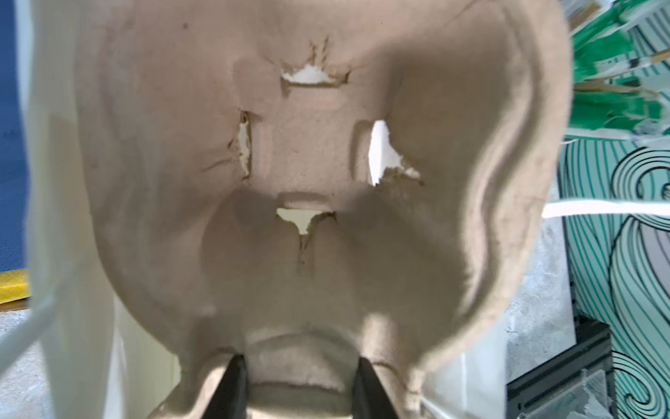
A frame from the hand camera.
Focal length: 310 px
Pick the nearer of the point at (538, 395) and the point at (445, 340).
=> point at (445, 340)
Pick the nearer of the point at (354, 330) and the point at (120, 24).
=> point at (120, 24)
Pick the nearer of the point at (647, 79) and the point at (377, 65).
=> point at (377, 65)
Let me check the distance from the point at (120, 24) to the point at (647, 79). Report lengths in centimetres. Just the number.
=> 29.9
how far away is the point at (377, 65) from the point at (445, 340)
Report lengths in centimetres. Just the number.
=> 7.0
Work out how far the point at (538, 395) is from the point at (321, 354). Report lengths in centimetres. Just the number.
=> 59.6
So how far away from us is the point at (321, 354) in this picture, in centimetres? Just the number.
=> 8.9
